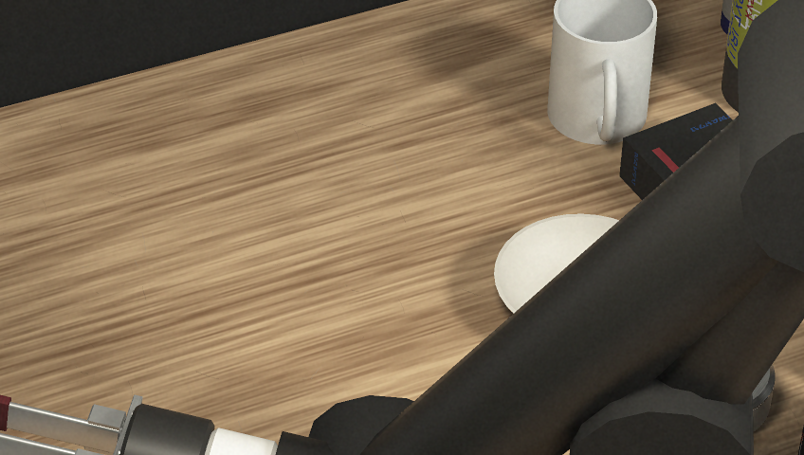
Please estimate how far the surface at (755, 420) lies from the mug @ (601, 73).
0.32 m
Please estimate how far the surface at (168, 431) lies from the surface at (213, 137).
0.45 m
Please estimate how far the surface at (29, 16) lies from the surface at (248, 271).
0.34 m
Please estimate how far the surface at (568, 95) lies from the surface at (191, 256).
0.32 m
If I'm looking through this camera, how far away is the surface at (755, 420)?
1.49 m or so.
